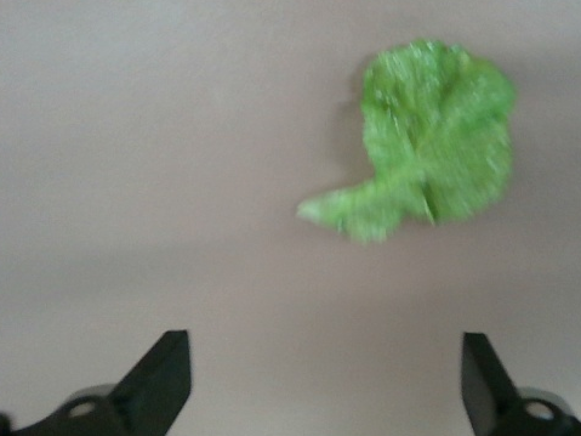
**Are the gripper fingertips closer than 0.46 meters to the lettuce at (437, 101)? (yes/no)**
Yes.

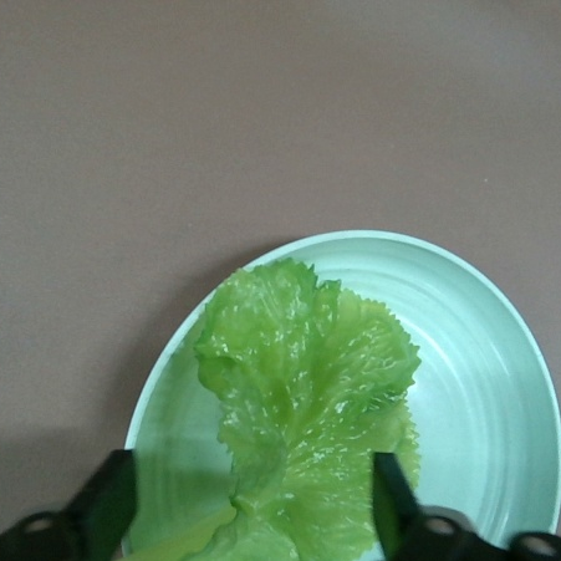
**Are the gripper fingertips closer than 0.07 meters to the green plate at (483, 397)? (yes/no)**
No.

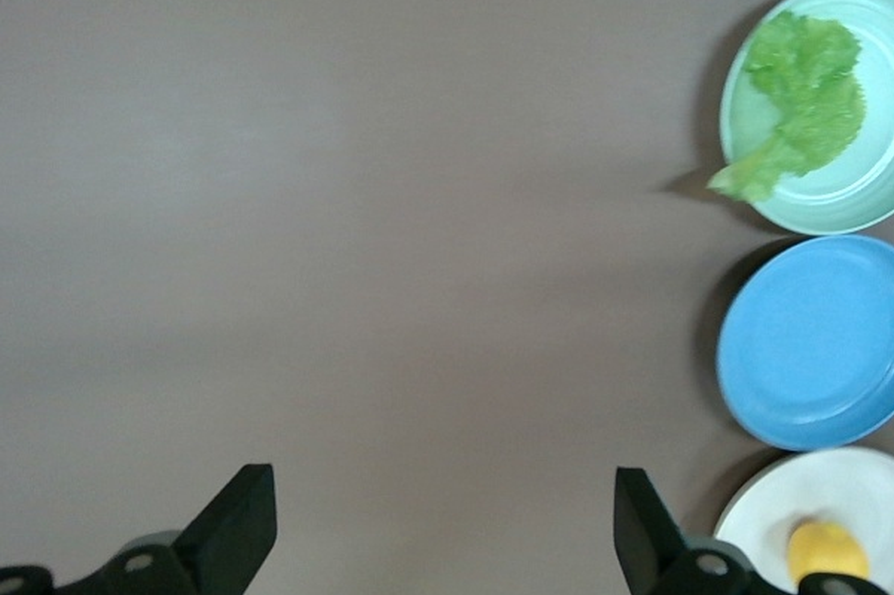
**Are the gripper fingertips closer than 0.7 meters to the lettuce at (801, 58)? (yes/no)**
Yes.

